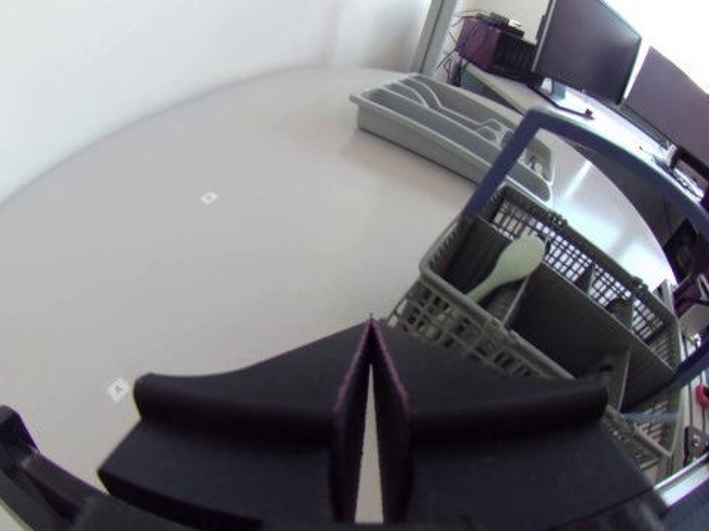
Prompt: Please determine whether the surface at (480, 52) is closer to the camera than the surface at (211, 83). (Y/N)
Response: N

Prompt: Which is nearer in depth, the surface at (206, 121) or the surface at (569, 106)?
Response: It looks like the surface at (206, 121) is nearer.

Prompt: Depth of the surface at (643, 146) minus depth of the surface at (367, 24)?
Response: Around 34.1 centimetres deeper.

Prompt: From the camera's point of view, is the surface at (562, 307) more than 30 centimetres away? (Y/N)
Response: N

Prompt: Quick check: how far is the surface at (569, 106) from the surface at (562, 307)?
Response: 134.4 centimetres or so.

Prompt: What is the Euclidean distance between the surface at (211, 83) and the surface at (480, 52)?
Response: 107.3 centimetres or so.

